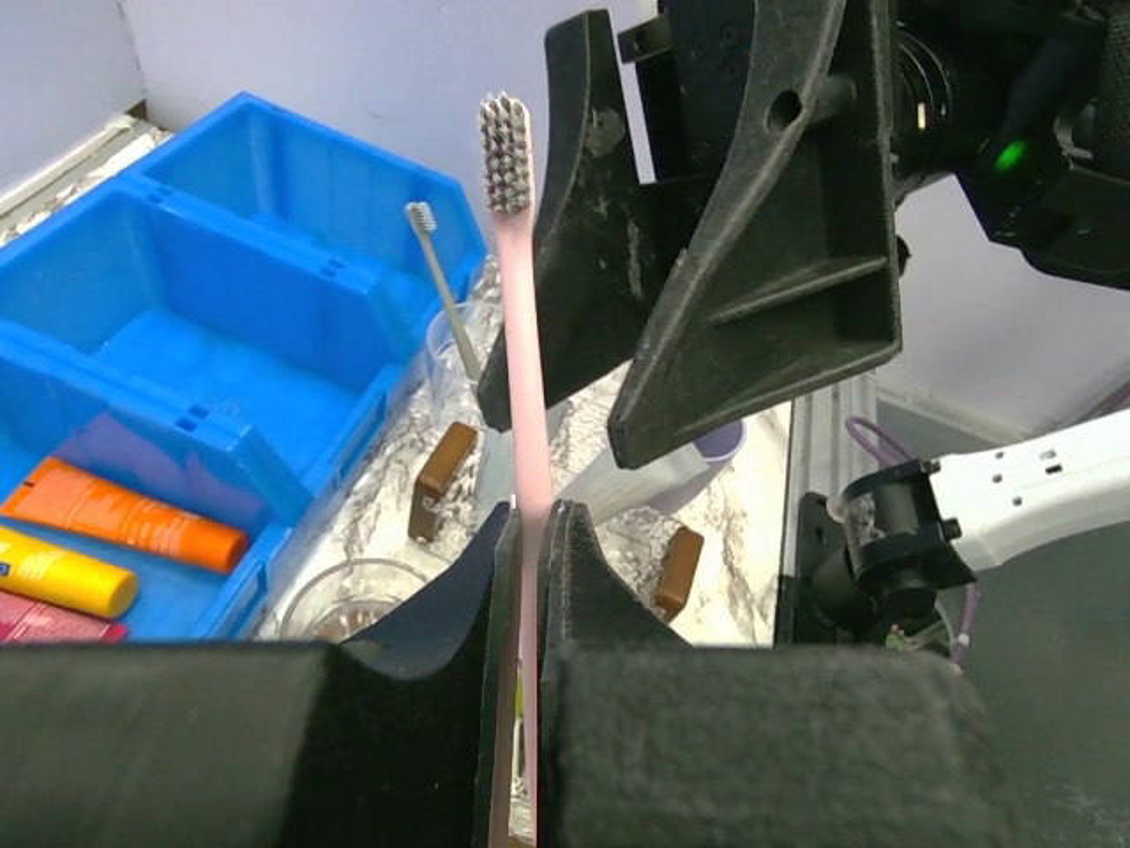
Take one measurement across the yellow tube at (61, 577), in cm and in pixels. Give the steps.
Real size ≈ 3.0 cm
Endpoints: (53, 603), (71, 551)
Size in pixels = √((71 − 53)² + (603 − 551)²) = 55 px
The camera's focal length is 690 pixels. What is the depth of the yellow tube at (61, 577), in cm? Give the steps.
Depth = focal length × real size ÷ size in pixels = 690 × 3.0 ÷ 55 = 37.6 cm
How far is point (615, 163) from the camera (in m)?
0.20
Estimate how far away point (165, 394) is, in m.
0.39
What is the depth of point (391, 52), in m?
0.63
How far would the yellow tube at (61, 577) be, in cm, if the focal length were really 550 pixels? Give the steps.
Depth = focal length × real size ÷ size in pixels = 550 × 3.0 ÷ 55 = 30.0 cm
